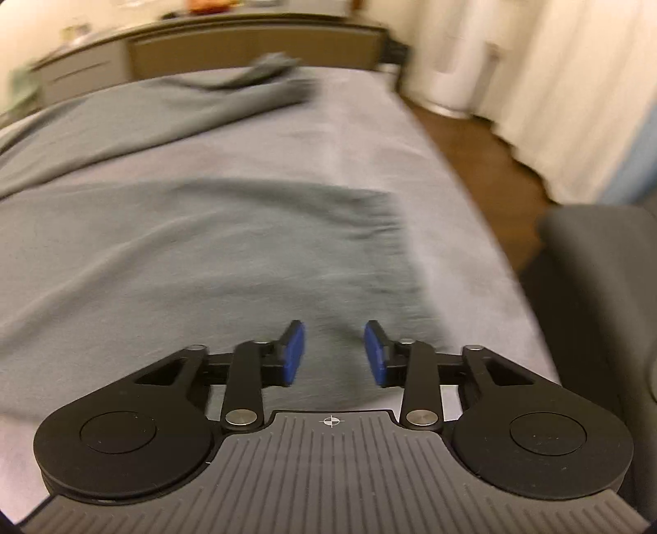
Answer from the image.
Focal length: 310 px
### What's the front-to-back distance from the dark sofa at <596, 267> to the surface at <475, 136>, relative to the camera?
~38.7 inches.

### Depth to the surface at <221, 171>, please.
~10.7 inches.

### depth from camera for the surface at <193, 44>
~36.9 inches.

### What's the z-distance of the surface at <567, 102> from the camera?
~35.0 inches.

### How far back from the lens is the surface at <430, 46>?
~46.9 inches.

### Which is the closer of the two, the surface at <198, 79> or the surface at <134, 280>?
The surface at <134, 280>.

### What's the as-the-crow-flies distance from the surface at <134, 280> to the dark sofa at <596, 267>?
~26.9 inches.

